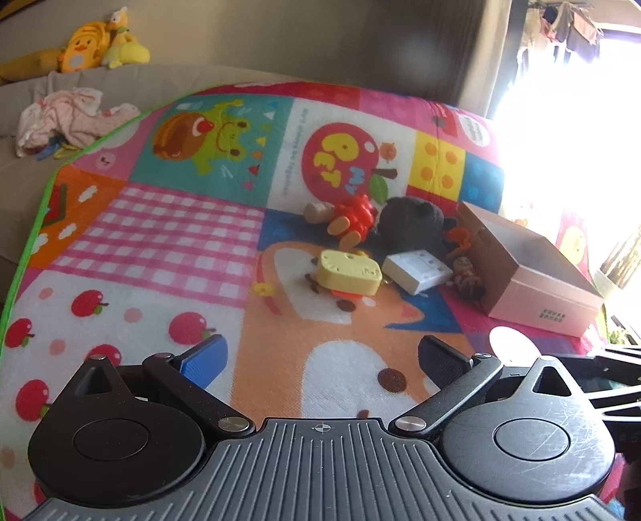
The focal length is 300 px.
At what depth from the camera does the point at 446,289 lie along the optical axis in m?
0.313

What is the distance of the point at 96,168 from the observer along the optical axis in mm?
311

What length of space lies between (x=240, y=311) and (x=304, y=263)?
0.095m

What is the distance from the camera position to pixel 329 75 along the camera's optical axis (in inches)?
41.25

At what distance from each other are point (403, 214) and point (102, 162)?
0.407 meters

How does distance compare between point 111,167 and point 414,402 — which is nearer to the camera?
point 414,402

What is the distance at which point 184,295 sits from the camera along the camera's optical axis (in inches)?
8.22

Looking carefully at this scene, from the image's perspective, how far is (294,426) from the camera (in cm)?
6.2

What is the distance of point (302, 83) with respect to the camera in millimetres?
442

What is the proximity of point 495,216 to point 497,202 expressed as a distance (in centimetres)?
7.2

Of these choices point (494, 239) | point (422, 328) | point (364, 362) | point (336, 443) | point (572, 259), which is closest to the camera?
point (336, 443)

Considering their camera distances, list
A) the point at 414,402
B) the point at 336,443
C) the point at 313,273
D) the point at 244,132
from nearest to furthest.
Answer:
the point at 336,443, the point at 414,402, the point at 313,273, the point at 244,132

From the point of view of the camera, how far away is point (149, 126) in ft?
1.158

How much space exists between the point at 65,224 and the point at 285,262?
25.5 cm

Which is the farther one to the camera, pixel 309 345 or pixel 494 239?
pixel 494 239

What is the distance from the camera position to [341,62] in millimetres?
1022

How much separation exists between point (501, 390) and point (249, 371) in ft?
0.459

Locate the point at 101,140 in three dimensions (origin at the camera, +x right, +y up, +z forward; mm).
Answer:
(-326, 184, 329)

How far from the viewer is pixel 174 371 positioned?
0.084m

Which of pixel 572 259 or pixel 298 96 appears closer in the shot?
pixel 298 96

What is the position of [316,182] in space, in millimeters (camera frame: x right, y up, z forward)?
(-6, 112, 401)

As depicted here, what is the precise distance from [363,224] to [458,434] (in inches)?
11.01

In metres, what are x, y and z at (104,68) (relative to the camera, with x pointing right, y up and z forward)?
(-0.808, 0.732, 0.709)
